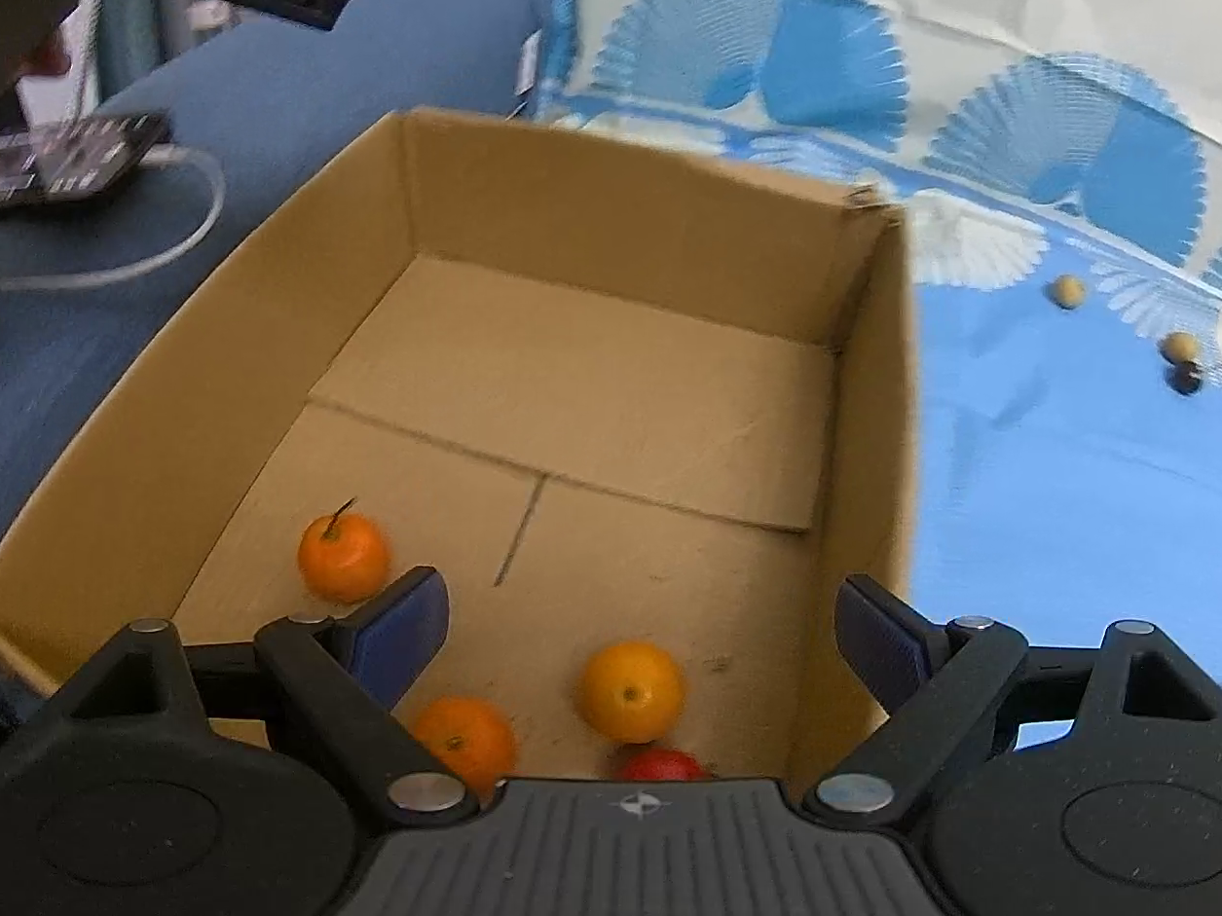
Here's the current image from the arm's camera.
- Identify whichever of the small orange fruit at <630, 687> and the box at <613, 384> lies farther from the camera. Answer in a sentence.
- Of the small orange fruit at <630, 687> and the box at <613, 384>, the camera is farther from the box.
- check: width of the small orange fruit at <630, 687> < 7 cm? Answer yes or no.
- Yes
